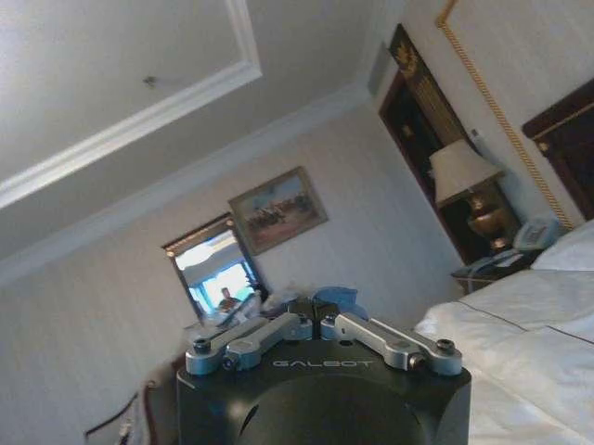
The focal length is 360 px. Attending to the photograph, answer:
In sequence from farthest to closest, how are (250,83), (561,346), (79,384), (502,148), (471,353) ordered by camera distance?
(79,384) → (250,83) → (502,148) → (471,353) → (561,346)

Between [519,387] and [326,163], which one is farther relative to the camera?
[326,163]

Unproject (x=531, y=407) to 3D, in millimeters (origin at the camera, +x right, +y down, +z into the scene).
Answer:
(461, 352, 692)

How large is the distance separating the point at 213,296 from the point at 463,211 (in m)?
2.484

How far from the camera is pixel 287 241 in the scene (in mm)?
3585

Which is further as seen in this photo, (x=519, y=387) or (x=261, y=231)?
(x=261, y=231)

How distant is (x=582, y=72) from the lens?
1468 millimetres

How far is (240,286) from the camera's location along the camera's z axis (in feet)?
11.519

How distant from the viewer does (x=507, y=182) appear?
225.6cm

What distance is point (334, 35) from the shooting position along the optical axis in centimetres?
274.9

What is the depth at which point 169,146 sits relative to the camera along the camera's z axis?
3.086m

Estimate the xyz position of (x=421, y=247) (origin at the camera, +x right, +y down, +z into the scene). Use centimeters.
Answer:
(126.3, 22.2, 353.6)

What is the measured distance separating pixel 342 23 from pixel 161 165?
194.9 cm

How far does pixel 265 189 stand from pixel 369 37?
1.642 m

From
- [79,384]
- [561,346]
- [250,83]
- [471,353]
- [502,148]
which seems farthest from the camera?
[79,384]

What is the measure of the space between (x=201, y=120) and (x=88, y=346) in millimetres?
2476

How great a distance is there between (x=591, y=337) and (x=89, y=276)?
12.845 feet

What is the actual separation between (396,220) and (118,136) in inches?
100.99

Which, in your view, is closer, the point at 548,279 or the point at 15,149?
the point at 548,279

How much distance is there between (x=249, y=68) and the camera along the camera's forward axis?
2.719 m

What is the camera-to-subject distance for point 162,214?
3.654 m

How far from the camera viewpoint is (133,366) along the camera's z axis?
11.449 ft

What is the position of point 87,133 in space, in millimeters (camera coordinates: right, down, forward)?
(-1468, -657, 2581)
